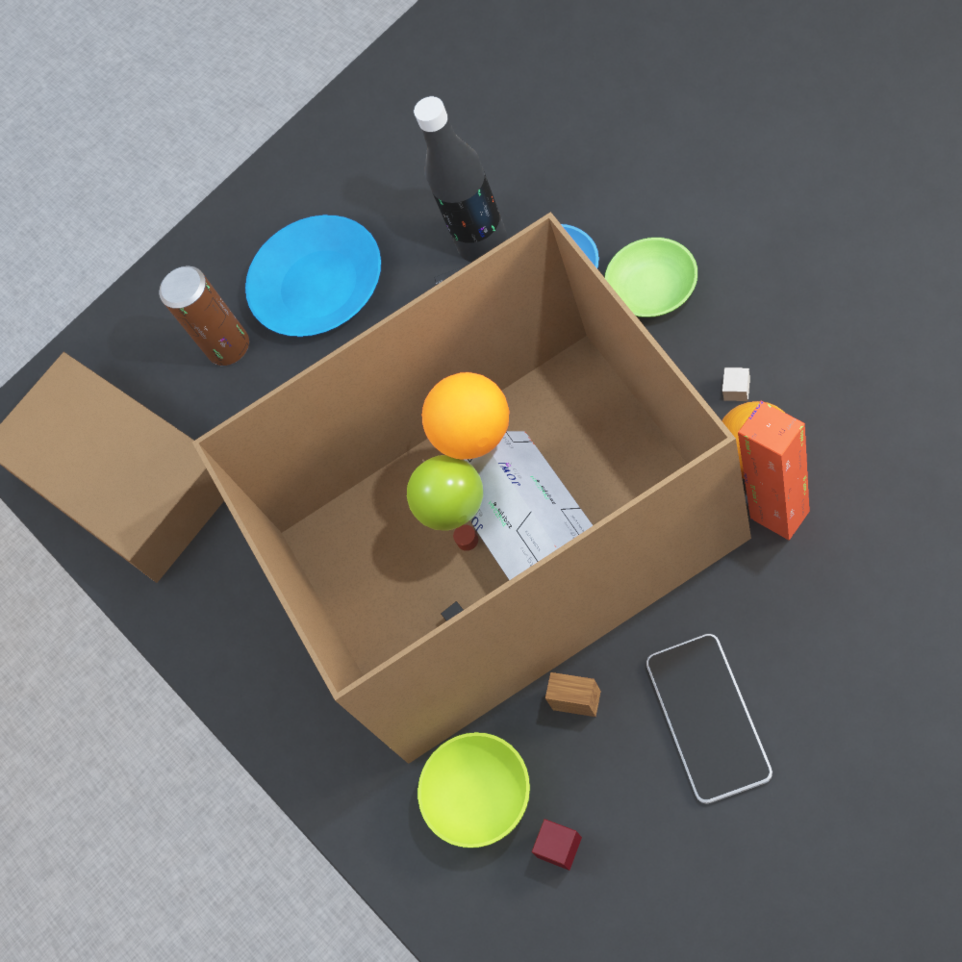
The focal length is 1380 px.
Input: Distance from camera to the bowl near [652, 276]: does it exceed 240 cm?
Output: No
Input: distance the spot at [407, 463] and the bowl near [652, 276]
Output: 34 cm or so.
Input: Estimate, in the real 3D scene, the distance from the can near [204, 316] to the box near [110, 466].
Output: Approximately 19 cm.
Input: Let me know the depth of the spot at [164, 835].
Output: Roughly 228 cm.
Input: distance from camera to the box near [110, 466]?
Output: Looks like 149 cm.
